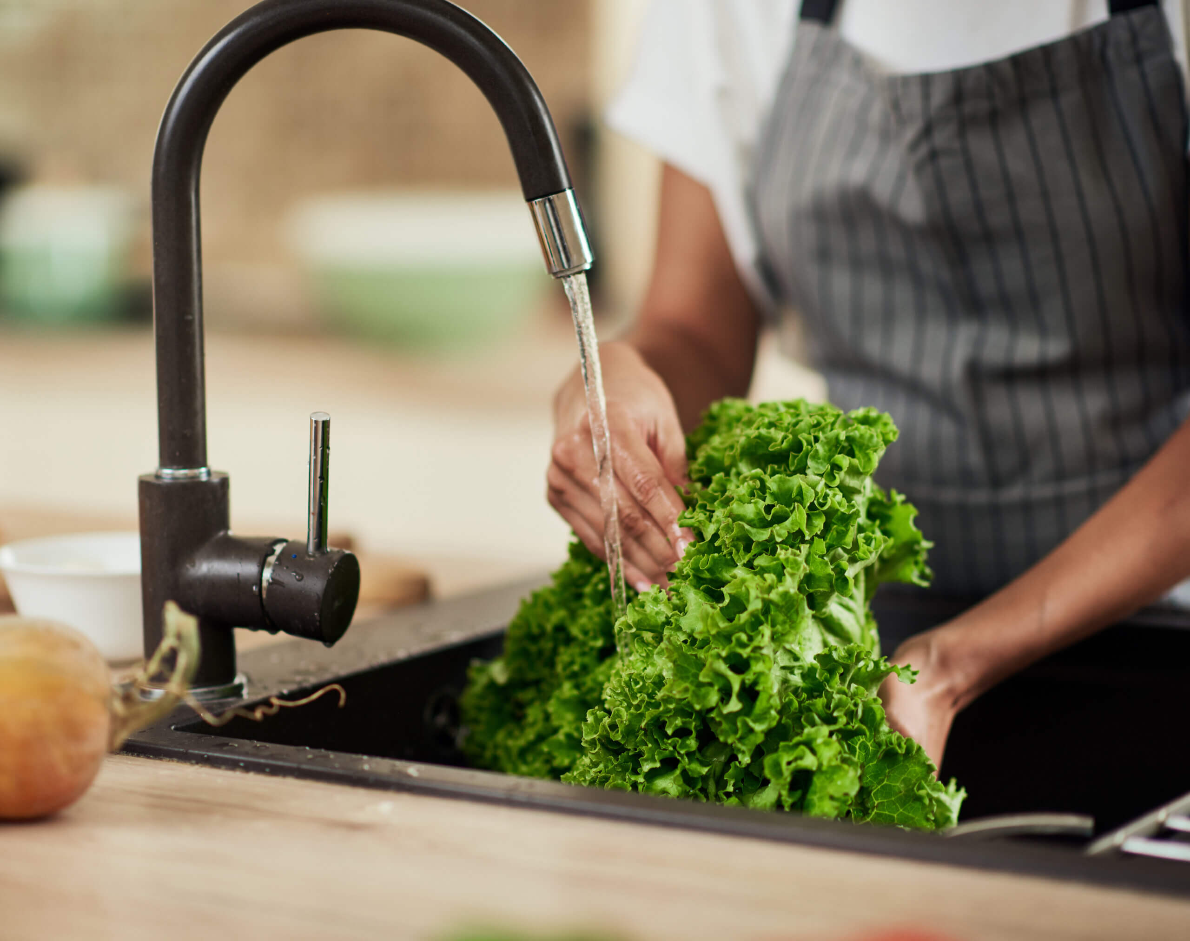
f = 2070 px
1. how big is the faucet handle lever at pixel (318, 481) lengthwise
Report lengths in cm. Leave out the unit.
7.0
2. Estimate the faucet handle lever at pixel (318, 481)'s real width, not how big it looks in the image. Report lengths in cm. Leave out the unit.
1.0
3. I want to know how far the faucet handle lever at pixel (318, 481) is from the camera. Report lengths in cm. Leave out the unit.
101.4
